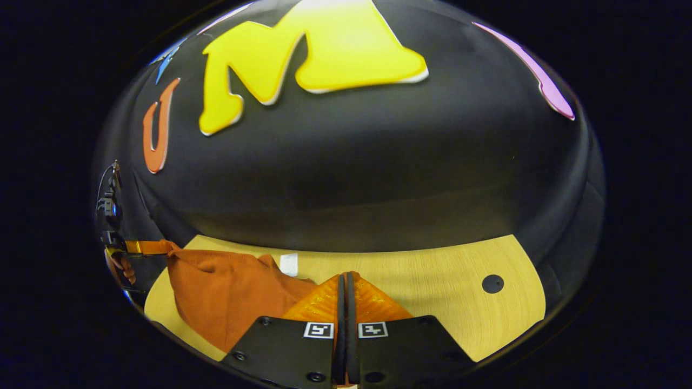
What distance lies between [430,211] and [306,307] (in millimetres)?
250

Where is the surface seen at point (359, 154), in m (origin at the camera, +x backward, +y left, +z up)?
(-0.212, -0.016, 0.064)

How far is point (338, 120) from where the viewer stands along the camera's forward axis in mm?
190

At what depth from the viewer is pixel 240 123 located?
200mm

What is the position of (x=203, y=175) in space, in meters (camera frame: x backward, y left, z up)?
(-0.261, 0.294, 0.055)

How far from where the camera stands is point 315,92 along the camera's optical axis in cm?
16.9

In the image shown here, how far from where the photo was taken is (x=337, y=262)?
0.36 m

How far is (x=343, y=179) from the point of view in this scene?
239 mm

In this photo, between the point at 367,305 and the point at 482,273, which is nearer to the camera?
the point at 367,305

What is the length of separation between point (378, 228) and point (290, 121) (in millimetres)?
244

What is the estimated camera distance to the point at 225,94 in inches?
6.68

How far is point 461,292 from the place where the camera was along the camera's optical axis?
0.22 meters

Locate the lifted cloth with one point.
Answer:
(227, 296)

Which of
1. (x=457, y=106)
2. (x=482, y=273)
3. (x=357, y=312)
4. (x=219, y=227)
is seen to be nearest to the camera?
(x=357, y=312)

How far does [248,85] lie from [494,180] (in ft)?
1.36

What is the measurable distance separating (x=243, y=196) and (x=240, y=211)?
0.05 metres

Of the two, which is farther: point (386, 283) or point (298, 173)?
point (386, 283)

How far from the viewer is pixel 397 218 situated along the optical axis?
0.28 metres
